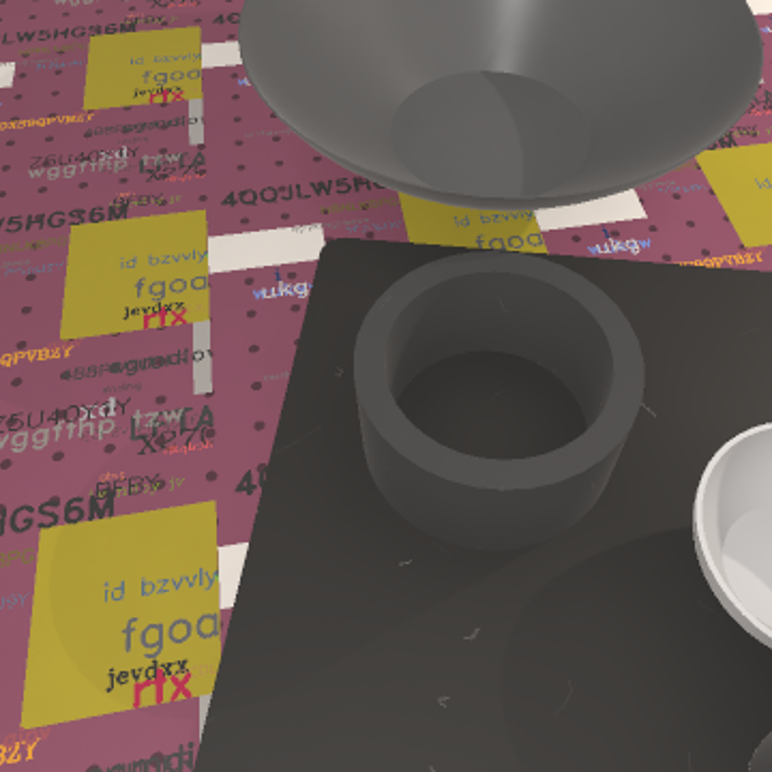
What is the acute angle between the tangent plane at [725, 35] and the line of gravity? Around 39 degrees.
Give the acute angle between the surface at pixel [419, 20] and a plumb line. Around 50 degrees.
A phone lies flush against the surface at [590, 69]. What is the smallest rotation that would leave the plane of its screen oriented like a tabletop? Around 39 degrees.
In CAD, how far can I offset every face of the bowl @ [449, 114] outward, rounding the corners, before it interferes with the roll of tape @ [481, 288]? Around 1.6 centimeters.
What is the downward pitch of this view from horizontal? Around 56 degrees.
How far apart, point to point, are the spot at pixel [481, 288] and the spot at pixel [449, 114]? Around 14.5 centimeters.
